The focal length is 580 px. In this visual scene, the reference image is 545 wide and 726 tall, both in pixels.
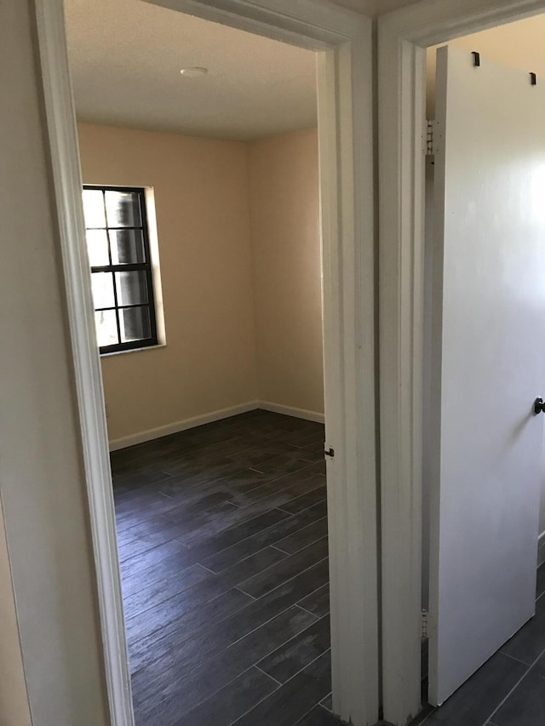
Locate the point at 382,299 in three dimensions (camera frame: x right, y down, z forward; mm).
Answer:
(322, -186, 1685)

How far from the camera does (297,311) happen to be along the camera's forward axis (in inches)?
202

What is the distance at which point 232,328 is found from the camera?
5.39 metres

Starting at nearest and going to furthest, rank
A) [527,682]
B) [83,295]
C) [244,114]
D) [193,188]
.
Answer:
[83,295] < [527,682] < [244,114] < [193,188]

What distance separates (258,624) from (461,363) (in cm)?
138

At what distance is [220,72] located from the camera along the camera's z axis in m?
3.02

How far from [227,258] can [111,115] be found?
1.66 metres

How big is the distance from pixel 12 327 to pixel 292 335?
14.1 feet

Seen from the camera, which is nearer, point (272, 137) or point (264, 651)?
point (264, 651)

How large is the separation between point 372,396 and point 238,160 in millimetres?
4014

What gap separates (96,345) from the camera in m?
1.07

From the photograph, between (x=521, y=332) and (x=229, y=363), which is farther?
(x=229, y=363)

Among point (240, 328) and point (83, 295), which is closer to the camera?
point (83, 295)

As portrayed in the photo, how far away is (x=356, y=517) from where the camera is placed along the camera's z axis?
5.83 ft

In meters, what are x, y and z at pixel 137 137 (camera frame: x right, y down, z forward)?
(-1.04, -1.75, 4.47)

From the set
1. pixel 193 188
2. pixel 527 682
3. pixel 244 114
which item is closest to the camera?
pixel 527 682

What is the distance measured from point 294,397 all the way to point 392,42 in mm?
3969

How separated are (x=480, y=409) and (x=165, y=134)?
3695 millimetres

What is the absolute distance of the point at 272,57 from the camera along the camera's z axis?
110 inches

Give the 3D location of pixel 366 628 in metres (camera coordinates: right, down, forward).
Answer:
(0.30, 0.84, 1.83)

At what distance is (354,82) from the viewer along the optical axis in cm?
154

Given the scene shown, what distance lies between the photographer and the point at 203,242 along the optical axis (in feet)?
16.5

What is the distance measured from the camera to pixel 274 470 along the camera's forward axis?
4047 millimetres
